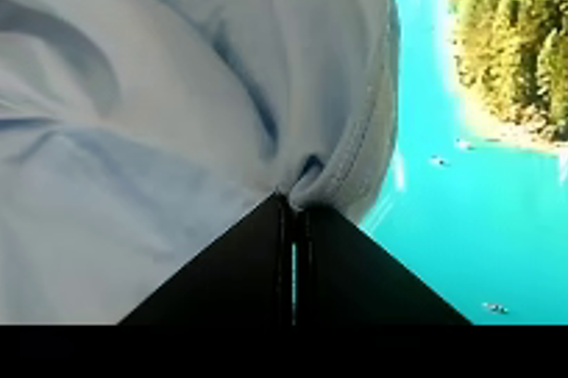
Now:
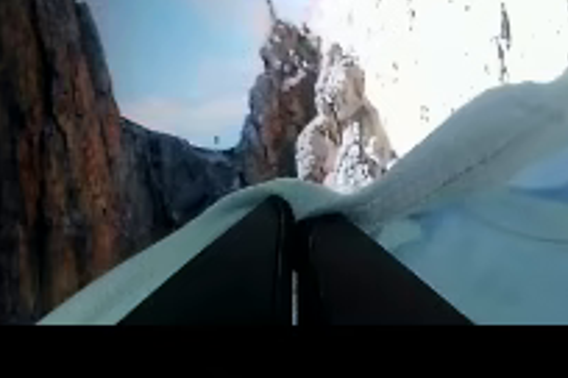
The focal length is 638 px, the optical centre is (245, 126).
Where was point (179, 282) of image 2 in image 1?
on the gripper
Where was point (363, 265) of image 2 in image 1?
on the gripper
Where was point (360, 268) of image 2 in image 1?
on the gripper
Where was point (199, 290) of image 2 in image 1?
on the gripper
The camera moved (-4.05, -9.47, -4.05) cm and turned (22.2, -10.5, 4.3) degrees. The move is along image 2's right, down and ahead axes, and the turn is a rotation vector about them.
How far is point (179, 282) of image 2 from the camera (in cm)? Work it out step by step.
Same point in image 1: it moves with the camera, so can't triangulate
Depth by eye ≈ 11.8 cm
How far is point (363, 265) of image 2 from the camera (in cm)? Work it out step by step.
Same point in image 1: it moves with the camera, so can't triangulate
Depth by eye ≈ 12.6 cm
